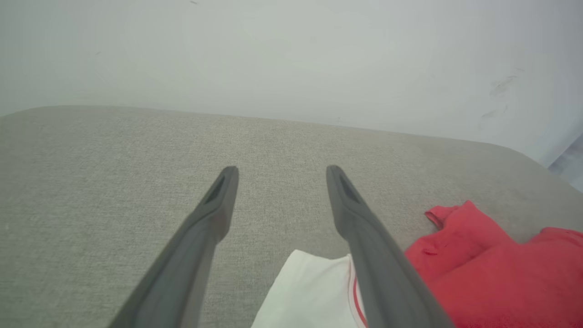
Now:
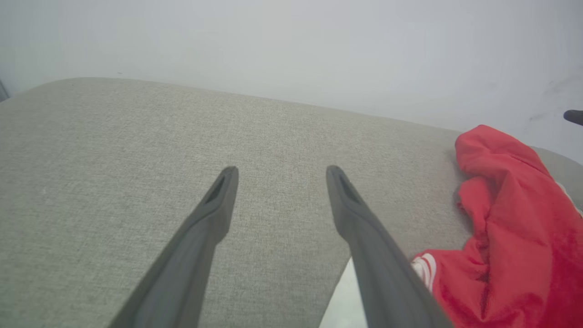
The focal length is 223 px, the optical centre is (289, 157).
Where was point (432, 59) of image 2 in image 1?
[386, 69]
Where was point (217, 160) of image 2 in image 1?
[177, 182]
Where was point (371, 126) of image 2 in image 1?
[330, 137]
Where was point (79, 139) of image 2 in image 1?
[41, 172]
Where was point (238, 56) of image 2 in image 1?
[204, 76]
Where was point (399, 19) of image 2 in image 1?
[352, 35]
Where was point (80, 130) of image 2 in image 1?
[42, 162]
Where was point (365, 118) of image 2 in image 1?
[325, 130]
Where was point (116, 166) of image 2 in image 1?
[77, 197]
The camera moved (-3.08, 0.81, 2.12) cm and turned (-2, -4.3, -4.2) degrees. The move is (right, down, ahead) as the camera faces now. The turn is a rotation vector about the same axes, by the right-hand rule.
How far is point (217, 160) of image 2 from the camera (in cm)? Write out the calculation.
Match in image 1: (177, 182)
Lens distortion: small
With the camera's turn undone = (177, 182) rotated by (2, 4.3, 4.2) degrees = (196, 166)
Parallax in x = 196 - 217 = -21 px
Pixels from centre = 196 - 289 = -93 px
Depth = (focal length · move right - pixels from centre · move ahead) / parallax = (223 · (-3.08) - (-93) · 2.12) / (-21) = (-686.84 - (-197.16)) / (-21) = -489.68 / (-21) = 23.3 cm
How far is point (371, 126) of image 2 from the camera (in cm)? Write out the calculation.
Match in image 1: (330, 137)
Lens distortion: small
With the camera's turn undone = (330, 137) rotated by (2, 4.3, 4.2) degrees = (349, 132)
Parallax in x = 349 - 371 = -22 px
Pixels from centre = 349 - 289 = 60 px
Depth = (focal length · move right - pixels from centre · move ahead) / parallax = (223 · (-3.08) - 60 · 2.12) / (-22) = (-686.84 - 127.2) / (-22) = -814.04 / (-22) = 37.0 cm
